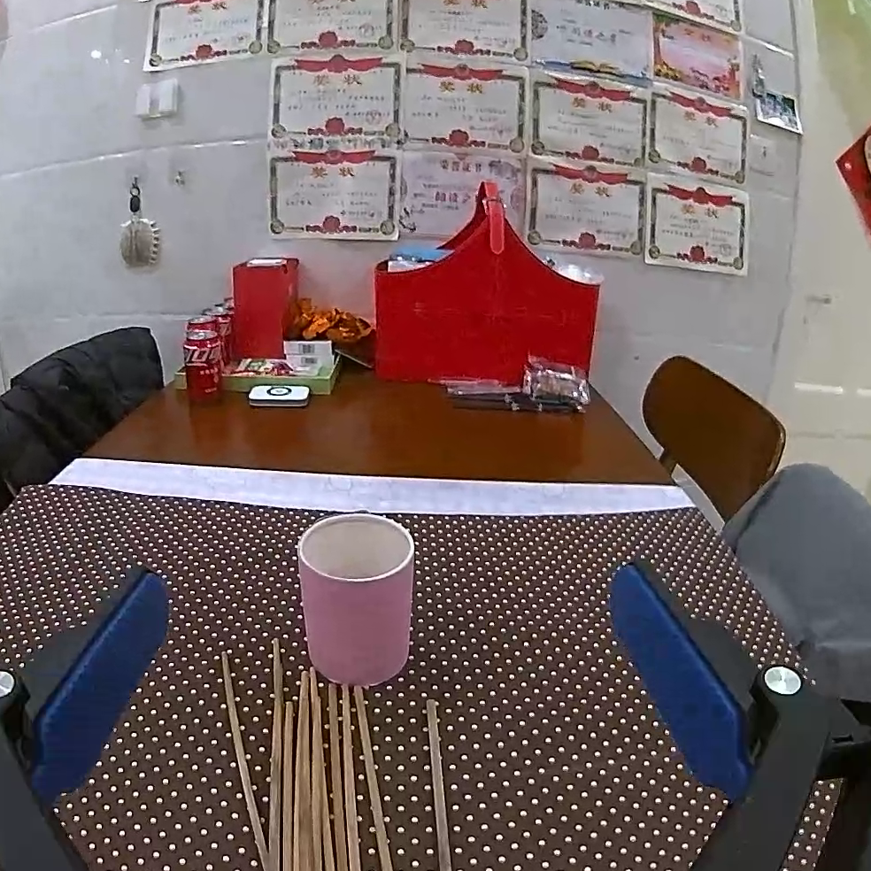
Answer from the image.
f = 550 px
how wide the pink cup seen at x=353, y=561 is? Around 7.5 cm
